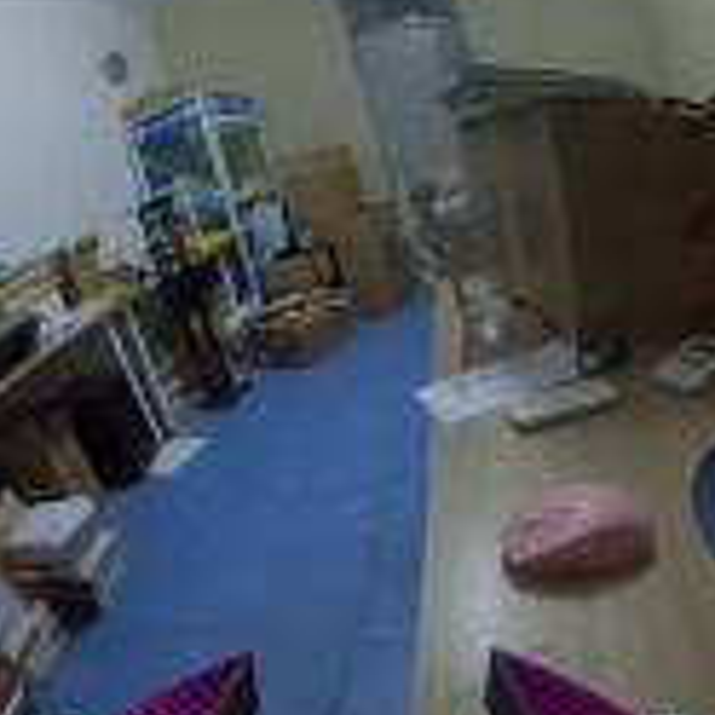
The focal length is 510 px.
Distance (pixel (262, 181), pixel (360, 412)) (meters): 2.4
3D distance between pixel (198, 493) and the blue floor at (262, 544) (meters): 0.5
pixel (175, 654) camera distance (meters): 1.1
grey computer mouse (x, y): not in this picture
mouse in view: yes
